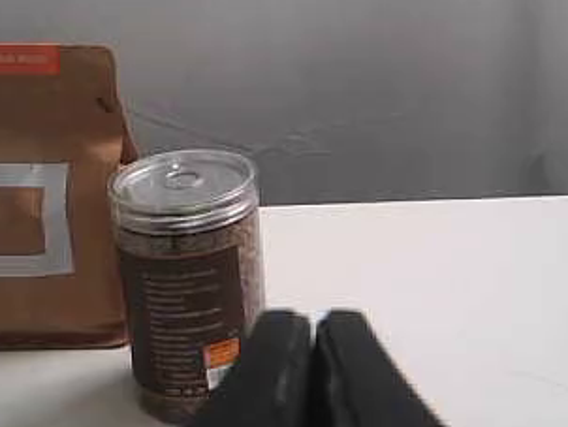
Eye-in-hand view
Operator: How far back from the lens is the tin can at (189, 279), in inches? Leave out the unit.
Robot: 17.9
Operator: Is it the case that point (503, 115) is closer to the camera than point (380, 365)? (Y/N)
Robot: N
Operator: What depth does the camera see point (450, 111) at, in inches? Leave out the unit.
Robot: 37.1
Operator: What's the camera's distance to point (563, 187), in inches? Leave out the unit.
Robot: 38.1
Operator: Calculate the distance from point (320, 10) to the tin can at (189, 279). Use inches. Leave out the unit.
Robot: 20.2
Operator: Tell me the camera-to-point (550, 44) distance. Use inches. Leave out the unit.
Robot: 35.4
